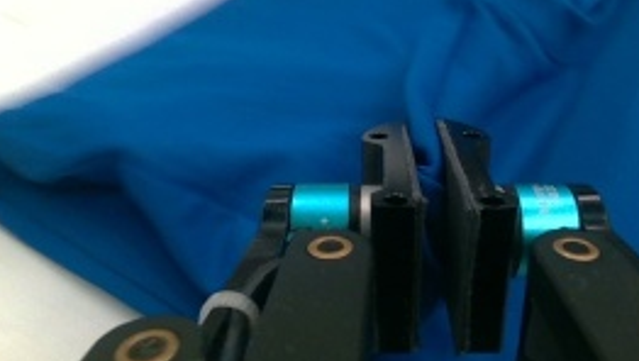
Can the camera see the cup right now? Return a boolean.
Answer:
false
what depth is pixel 52,176 at
In inches, please. Answer in a sentence.
Answer:
The estimated depth of pixel 52,176 from the camera is 5.3 inches.
Locate the fabric and estimate the distance from the camera (inches).
Answer:
537,3, 8.1 inches
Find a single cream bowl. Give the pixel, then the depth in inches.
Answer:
I can't find the single cream bowl in this picture.
